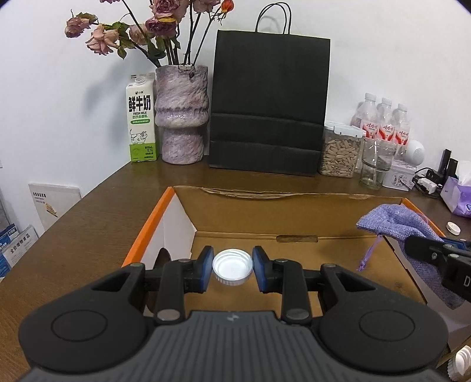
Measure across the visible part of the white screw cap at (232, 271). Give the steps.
Real size ~ 2.4 cm
Endpoints: (232, 248), (232, 286)
Size in pixels = 286 - 248 = 38 px
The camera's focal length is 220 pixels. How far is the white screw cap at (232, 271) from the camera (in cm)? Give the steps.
Distance = focal length * real size / size in pixels = 220 * 2.4 / 38 = 13.9 cm
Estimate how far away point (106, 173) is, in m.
0.702
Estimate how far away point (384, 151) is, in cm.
47.3
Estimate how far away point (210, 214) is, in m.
0.277
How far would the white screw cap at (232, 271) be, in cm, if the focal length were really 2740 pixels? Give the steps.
Distance = focal length * real size / size in pixels = 2740 * 2.4 / 38 = 173.1 cm
